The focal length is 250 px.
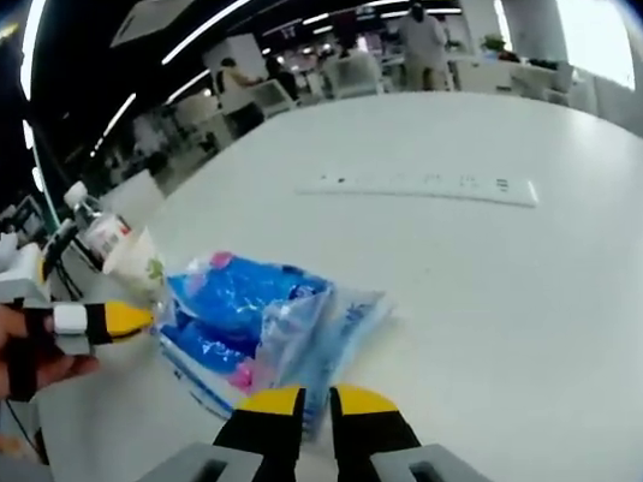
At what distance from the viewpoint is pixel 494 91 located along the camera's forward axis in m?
1.92

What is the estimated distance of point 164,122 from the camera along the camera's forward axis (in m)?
3.97

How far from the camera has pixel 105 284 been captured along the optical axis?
1.201 feet

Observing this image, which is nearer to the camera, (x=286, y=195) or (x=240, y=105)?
(x=286, y=195)

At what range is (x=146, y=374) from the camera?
0.18 metres

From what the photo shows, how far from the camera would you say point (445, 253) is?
19.0cm

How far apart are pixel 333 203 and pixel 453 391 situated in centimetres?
22.8

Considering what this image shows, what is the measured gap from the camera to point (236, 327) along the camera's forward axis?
16.2 cm

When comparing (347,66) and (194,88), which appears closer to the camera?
(347,66)

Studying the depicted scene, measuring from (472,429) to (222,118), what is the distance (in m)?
4.16

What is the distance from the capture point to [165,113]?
12.840 feet

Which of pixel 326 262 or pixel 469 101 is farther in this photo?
pixel 469 101

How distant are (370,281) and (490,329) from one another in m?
0.10

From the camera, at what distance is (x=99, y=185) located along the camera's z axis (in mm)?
3134

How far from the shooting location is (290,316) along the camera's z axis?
132 mm

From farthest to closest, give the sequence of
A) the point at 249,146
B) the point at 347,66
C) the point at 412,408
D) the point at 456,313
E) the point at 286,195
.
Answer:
the point at 347,66, the point at 249,146, the point at 286,195, the point at 456,313, the point at 412,408

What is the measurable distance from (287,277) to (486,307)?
5.80 inches

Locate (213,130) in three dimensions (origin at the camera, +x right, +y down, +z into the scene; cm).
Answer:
(-170.7, -182.5, 356.8)

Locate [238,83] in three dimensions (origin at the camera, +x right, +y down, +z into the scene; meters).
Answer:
(-0.918, -1.838, 2.410)

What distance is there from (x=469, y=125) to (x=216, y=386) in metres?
0.52

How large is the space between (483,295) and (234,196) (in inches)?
14.96

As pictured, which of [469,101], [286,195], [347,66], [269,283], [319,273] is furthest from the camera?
[347,66]

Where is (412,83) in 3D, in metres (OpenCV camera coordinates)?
(0.923, -1.608, 2.096)
